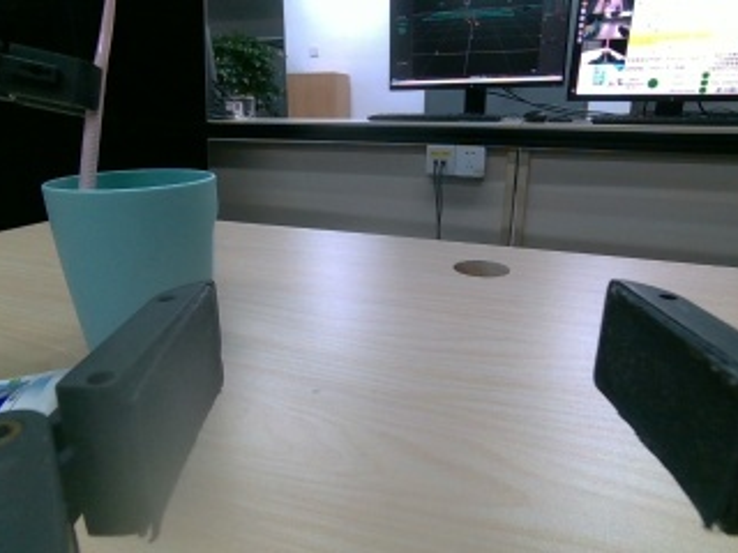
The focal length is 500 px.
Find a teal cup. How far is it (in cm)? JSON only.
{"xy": [134, 224], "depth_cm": 23.4}
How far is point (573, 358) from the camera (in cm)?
28.5
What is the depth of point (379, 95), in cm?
324.8
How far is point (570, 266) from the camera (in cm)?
45.4
